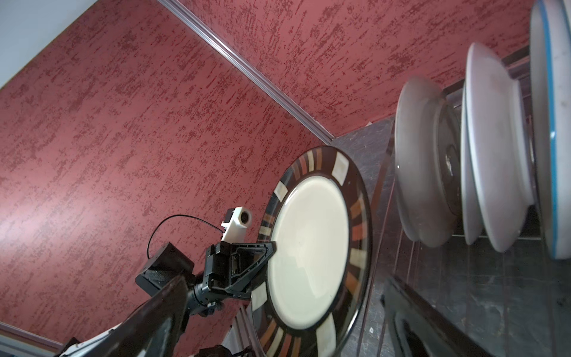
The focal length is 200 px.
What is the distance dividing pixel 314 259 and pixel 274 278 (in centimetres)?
8.4

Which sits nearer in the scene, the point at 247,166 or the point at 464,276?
the point at 464,276

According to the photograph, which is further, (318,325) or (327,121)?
(327,121)

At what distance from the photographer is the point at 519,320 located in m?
0.207

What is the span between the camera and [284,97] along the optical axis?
84.6 cm

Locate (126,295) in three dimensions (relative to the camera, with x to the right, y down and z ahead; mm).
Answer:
(-486, 358, 628)

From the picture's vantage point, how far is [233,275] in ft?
0.954

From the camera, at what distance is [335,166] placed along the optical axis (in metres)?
0.212

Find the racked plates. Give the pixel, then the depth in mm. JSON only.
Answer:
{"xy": [426, 170], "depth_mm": 200}

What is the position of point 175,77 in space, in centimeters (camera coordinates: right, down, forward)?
(-38.4, -32.5, 72.5)

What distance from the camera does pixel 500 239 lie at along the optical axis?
0.171 meters

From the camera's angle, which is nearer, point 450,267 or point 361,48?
point 450,267

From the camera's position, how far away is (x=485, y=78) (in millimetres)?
162

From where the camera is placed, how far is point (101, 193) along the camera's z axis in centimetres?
62.3

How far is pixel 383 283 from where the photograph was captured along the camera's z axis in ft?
1.133

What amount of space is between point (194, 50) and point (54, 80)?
0.421 meters

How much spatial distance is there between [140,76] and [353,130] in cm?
77.4
